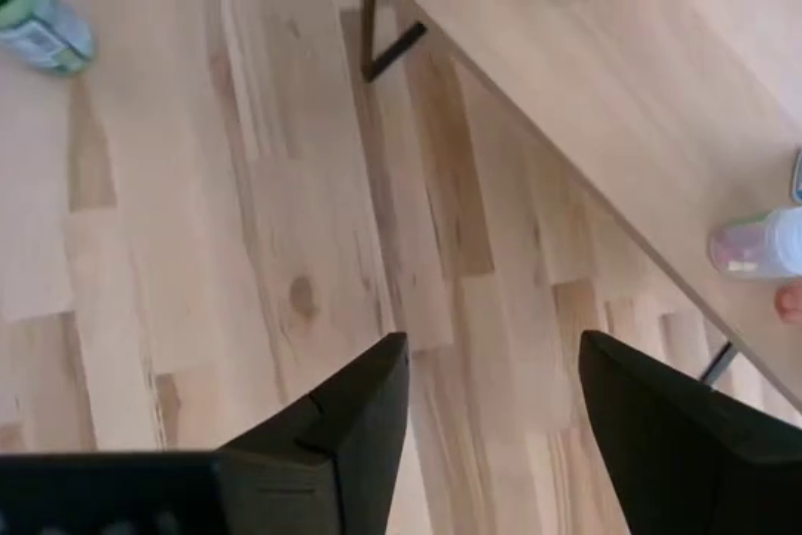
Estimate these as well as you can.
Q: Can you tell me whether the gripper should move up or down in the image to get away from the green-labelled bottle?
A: down
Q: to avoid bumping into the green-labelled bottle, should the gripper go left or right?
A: right
